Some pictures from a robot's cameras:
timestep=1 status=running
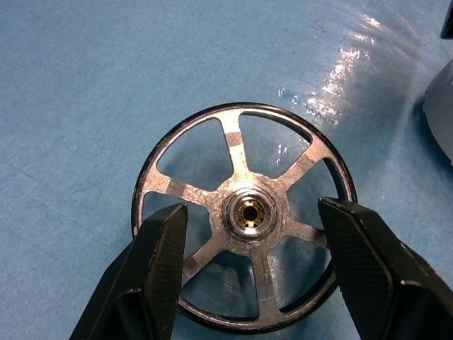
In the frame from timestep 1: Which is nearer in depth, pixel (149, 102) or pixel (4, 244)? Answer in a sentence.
Comparing pixel (149, 102) and pixel (4, 244), the smaller distance from the camera belongs to pixel (4, 244).

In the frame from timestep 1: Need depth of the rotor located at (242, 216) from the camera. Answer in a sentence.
The distance between the camera and the rotor located at (242, 216) comes out to 0.099m.

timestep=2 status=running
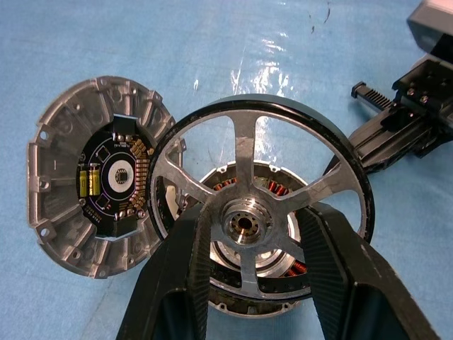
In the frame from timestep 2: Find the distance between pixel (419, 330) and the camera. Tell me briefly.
The distance from the camera to pixel (419, 330) is 0.053m.

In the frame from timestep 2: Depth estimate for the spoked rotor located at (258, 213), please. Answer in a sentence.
The camera is separated from the spoked rotor located at (258, 213) by 0.093m.

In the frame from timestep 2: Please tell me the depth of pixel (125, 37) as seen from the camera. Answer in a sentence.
The distance between the camera and pixel (125, 37) comes out to 0.291m.

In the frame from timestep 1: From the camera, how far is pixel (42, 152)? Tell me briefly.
Pixel (42, 152) lies at roughly 0.145m from the camera.

